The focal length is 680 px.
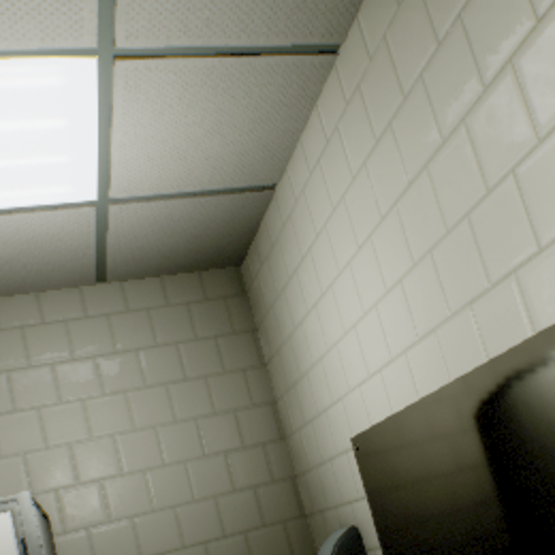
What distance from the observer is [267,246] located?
406 centimetres

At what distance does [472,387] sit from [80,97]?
1792mm

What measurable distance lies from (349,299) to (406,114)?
90 cm

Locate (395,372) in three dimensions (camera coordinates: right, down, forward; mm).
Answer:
(486, 399, 2738)

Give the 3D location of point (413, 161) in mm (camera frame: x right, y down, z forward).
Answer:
(474, -377, 2460)

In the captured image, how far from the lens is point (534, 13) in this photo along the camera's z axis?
1.85 m

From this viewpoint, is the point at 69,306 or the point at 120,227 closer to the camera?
the point at 120,227

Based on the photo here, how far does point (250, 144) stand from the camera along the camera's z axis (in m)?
3.34

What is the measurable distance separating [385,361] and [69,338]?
2166 mm

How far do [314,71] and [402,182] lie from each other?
2.32ft

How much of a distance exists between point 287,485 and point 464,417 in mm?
2068

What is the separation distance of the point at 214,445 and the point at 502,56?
2.85m

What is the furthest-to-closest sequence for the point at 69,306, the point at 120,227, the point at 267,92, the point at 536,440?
1. the point at 69,306
2. the point at 120,227
3. the point at 267,92
4. the point at 536,440

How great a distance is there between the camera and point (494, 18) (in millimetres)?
1997

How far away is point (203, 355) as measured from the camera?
4326mm

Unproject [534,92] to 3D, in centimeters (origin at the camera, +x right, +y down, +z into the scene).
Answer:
(67, -46, 186)

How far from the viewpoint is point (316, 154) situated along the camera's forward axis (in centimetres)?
323

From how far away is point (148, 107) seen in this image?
2917 millimetres

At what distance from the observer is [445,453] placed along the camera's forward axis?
2.44 m

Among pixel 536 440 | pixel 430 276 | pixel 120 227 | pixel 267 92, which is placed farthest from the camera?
pixel 120 227

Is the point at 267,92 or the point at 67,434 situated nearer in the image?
the point at 267,92

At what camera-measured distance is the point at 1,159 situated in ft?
9.77

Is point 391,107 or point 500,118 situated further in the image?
point 391,107
